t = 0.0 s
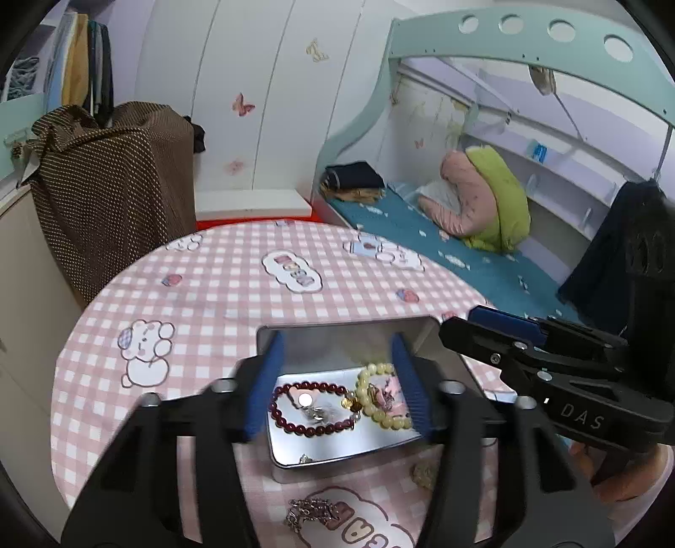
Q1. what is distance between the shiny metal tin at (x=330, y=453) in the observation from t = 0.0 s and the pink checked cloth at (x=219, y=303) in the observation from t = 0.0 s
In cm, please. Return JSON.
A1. {"estimate_cm": 18.6}

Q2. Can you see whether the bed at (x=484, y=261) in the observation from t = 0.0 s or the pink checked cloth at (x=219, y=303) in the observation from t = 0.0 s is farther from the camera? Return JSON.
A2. {"estimate": "bed"}

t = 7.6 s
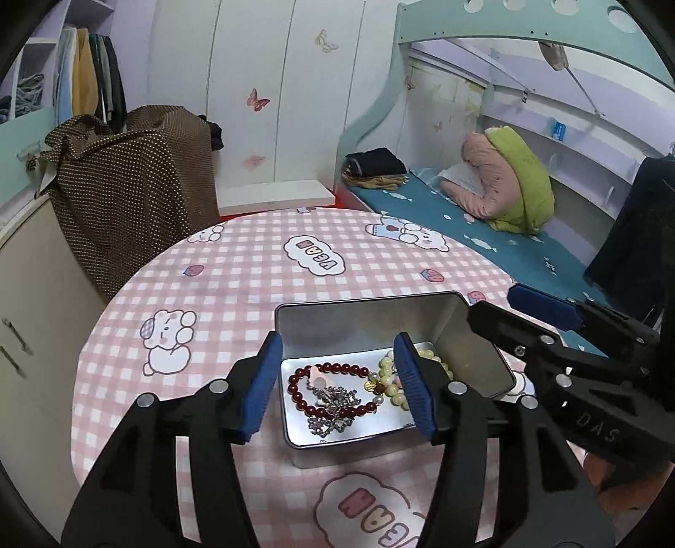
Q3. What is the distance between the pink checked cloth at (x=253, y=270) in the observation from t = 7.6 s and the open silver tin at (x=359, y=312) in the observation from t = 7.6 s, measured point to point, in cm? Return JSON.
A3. {"estimate_cm": 16.3}

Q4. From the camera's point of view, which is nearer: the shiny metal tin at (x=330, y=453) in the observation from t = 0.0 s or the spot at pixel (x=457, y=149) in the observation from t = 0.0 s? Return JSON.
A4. {"estimate": "shiny metal tin at (x=330, y=453) in the observation from t = 0.0 s"}

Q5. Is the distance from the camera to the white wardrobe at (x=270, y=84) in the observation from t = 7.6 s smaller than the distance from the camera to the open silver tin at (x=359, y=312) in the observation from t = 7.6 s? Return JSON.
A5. {"estimate": false}

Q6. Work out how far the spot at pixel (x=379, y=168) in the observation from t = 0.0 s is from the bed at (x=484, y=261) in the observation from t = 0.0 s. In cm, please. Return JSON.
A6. {"estimate_cm": 92.6}

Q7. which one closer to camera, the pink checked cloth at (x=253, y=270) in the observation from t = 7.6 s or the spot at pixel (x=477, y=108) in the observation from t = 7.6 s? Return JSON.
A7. {"estimate": "pink checked cloth at (x=253, y=270) in the observation from t = 7.6 s"}

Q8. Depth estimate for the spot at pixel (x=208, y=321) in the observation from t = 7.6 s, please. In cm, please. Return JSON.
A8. {"estimate_cm": 22.6}

